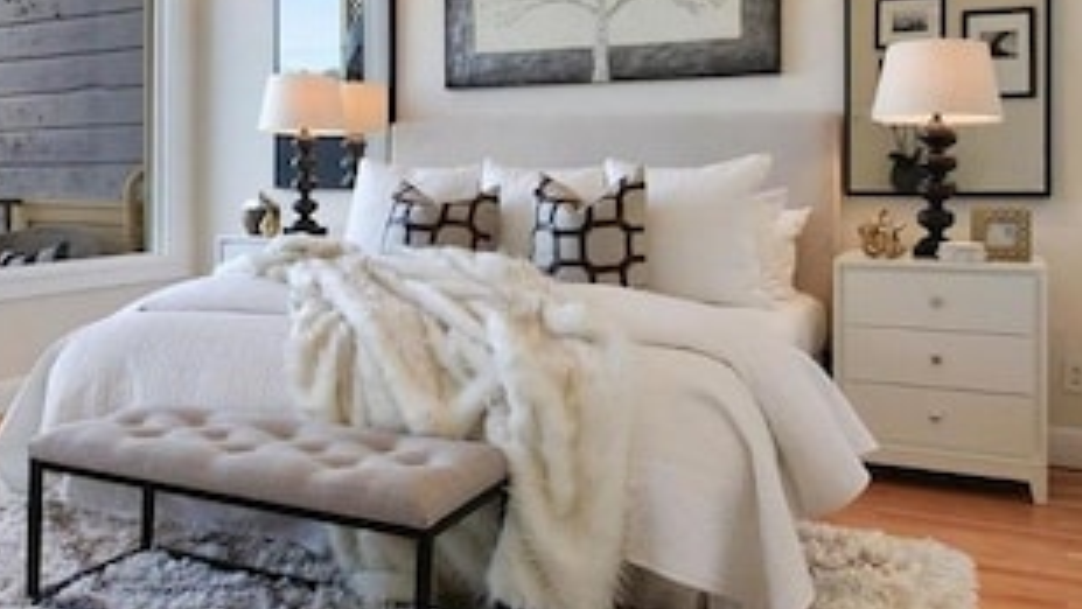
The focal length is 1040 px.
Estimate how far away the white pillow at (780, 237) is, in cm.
353.3
